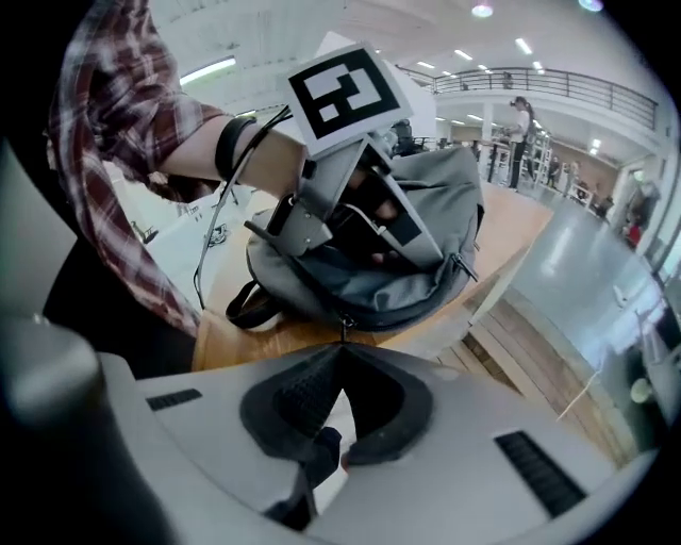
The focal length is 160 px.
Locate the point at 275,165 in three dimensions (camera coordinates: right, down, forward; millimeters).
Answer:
(-53, -77, 105)

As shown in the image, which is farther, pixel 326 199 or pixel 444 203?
pixel 444 203

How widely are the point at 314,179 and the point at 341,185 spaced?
17 mm

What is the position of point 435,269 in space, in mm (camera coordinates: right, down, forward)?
(87, 3, 140)

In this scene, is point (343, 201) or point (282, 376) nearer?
point (282, 376)

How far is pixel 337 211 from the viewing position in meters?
0.118

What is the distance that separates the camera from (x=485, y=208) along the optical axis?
1.069 ft

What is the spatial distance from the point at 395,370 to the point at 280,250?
0.413 feet

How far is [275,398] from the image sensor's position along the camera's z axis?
4.7cm

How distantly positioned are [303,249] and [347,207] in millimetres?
51

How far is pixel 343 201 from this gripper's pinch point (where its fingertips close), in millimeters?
101

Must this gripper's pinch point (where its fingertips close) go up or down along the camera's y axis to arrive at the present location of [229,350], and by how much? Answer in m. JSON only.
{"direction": "down", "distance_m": 0.040}

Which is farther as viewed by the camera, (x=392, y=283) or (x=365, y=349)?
(x=392, y=283)

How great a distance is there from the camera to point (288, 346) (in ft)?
0.472

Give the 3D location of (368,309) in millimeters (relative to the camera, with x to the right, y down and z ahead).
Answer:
(19, 33, 121)

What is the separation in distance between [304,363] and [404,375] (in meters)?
0.051

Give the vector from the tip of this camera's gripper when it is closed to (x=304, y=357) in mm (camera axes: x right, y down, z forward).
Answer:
(-16, -1, -22)

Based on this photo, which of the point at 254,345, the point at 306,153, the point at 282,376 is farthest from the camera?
the point at 254,345

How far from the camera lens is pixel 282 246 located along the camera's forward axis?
0.135 metres

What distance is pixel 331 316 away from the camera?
0.135m

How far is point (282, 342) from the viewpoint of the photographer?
0.483 feet

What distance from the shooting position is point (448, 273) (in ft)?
0.427

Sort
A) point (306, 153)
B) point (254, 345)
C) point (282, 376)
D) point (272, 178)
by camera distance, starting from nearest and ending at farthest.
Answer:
point (282, 376) → point (306, 153) → point (272, 178) → point (254, 345)

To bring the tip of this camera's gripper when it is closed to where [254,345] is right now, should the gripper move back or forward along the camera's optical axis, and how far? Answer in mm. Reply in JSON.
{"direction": "forward", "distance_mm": 40}

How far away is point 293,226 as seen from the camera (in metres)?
0.122

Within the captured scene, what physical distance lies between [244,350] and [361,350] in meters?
0.132

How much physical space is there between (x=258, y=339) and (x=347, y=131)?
0.196 metres
